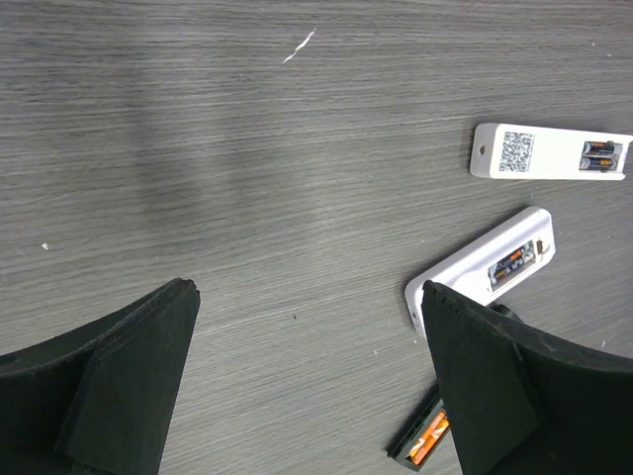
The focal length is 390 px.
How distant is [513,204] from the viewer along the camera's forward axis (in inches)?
11.60

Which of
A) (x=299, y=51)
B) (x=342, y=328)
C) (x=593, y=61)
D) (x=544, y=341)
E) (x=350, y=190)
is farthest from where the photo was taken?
(x=593, y=61)

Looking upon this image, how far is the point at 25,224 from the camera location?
174 millimetres

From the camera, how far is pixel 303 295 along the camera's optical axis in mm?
241

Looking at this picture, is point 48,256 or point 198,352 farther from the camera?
point 198,352

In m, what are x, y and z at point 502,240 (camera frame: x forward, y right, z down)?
(0.275, 0.132, 0.001)

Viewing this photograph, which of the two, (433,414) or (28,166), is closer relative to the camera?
(28,166)

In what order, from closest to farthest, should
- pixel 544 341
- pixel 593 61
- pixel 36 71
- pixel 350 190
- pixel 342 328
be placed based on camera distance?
pixel 544 341 < pixel 36 71 < pixel 350 190 < pixel 342 328 < pixel 593 61

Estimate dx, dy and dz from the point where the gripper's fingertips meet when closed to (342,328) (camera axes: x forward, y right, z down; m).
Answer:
(0.110, 0.020, 0.041)

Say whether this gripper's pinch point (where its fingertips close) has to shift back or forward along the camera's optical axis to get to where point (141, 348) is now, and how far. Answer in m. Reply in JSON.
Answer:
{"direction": "back", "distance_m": 0.049}

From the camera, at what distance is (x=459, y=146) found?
26.0cm

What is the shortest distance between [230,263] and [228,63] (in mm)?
104

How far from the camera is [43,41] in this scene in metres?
0.16

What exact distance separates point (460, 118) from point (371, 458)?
0.858 feet

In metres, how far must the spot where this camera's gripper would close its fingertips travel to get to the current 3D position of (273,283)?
0.09

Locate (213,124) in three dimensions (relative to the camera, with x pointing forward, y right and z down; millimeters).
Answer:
(195, -53, -58)

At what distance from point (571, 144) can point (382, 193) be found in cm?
14.9

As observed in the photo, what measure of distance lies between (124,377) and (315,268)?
0.15 metres

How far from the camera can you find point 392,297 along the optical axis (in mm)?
270

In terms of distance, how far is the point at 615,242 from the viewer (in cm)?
36.2

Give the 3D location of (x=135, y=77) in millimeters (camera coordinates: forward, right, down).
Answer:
(177, -84, -74)

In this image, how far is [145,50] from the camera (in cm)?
17.6

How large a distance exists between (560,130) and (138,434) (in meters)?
0.30

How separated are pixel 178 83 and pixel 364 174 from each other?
114 mm

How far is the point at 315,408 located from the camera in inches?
10.52

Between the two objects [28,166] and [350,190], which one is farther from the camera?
[350,190]

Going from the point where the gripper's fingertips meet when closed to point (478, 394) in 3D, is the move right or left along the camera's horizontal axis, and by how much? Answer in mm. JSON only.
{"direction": "right", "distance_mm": 44}
